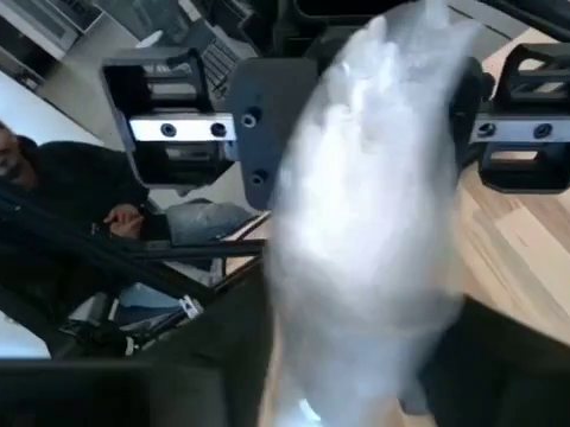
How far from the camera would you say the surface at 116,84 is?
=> Roughly 14.8 cm from the viewpoint.
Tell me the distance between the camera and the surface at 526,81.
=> 13.6 cm or so.
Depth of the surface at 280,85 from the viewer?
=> The depth is 12.4 cm.
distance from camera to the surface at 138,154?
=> 16.6 cm or so.
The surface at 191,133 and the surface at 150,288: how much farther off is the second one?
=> Looks like 44.7 cm.
